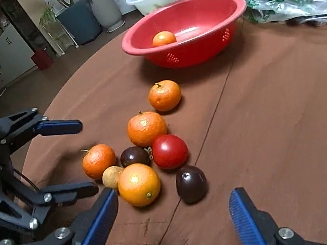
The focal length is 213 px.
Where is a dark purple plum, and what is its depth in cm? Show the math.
Pixel: (190, 179)
Opposite edges: (184, 165), (197, 202)
Size in the image = sqrt((197 - 184)**2 + (202 - 165)**2) = 39 px
Physical size ~ 3.0 cm
Distance from the camera = focal length * physical size / size in the image = 213 * 3.0 / 39 = 16.4 cm
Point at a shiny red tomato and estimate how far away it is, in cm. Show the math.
Pixel: (170, 151)
Opposite edges: (165, 134), (174, 169)
Size in the image = sqrt((174 - 165)**2 + (169 - 134)**2) = 36 px
Physical size ~ 3.2 cm
Distance from the camera = focal length * physical size / size in the image = 213 * 3.2 / 36 = 18.9 cm
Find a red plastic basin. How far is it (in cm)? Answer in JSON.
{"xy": [200, 18], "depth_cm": 33.6}
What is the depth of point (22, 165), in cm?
136.7
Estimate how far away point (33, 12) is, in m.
2.083
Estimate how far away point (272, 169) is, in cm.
15.6
